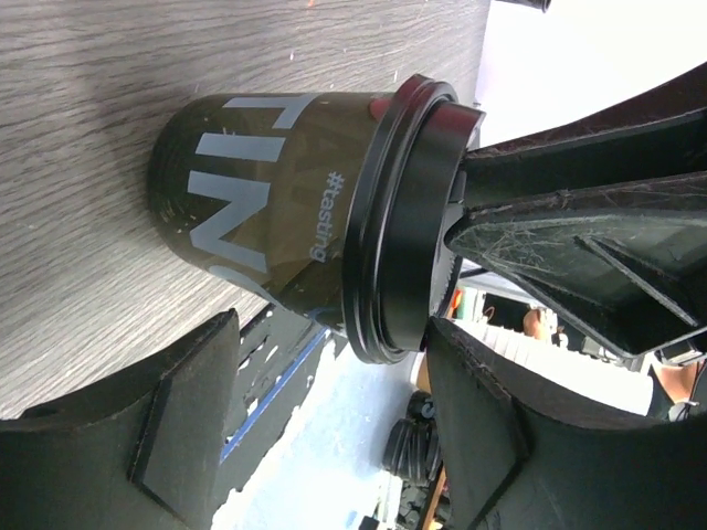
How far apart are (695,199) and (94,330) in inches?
7.23

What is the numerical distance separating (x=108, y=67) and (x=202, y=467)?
0.12 meters

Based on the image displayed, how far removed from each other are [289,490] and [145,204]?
28.8 centimetres

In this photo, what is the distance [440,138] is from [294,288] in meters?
0.06

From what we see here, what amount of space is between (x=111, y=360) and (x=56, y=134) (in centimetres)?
8.2

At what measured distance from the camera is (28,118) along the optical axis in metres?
0.12

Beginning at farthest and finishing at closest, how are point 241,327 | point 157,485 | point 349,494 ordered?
point 349,494 → point 241,327 → point 157,485

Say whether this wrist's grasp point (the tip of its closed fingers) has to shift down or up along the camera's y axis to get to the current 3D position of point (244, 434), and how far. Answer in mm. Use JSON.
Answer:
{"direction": "down", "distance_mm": 81}

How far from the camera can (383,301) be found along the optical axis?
13.0 cm

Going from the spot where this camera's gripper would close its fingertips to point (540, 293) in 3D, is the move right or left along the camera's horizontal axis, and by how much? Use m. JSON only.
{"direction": "right", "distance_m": 0.065}

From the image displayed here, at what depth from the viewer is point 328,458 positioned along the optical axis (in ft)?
1.49

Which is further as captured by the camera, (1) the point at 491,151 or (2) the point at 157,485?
(1) the point at 491,151

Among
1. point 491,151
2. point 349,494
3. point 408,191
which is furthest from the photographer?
point 349,494

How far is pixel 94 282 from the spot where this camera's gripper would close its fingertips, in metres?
0.08

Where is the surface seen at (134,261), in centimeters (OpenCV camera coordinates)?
(-7.9, -0.1, 16.9)

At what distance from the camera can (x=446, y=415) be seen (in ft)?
0.38

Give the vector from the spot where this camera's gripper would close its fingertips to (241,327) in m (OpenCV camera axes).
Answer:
(-0.053, 0.015, 0.104)

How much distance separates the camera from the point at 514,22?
26.22 inches

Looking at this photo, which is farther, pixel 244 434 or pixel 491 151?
pixel 244 434

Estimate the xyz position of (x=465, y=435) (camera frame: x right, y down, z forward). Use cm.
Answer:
(2.3, 3.5, 9.9)

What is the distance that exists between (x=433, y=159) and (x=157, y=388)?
0.09m

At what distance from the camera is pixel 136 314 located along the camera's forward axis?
17.7cm

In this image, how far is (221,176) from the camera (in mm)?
146

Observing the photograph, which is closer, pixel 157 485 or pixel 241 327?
pixel 157 485

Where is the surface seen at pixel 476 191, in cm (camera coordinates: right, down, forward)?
(3.9, -2.3, 15.2)

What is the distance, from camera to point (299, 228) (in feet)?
0.43

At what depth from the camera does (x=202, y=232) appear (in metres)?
0.15
